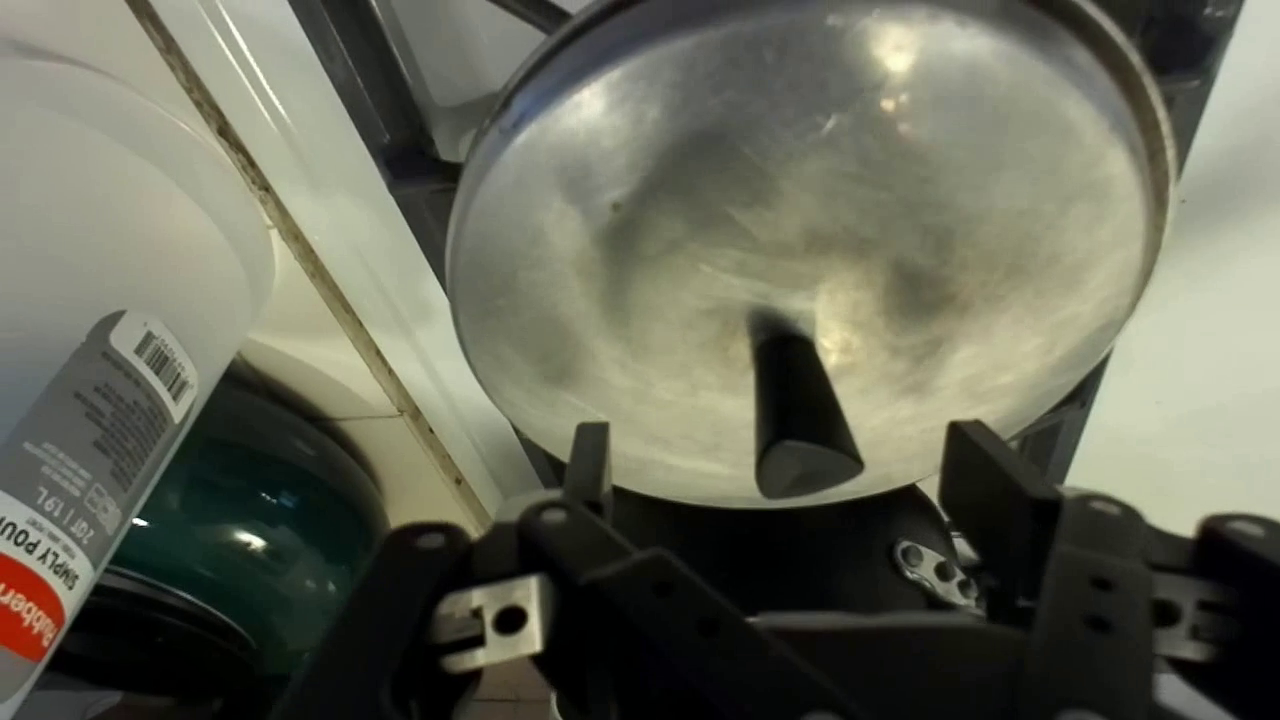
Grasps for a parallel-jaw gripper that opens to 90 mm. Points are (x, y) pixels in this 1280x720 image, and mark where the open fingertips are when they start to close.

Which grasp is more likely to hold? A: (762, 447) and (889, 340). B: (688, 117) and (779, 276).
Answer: A

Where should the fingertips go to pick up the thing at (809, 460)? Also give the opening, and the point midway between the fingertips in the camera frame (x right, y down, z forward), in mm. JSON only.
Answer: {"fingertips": [[700, 387], [902, 366]], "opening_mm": 43, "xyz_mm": [33, 2, 160]}

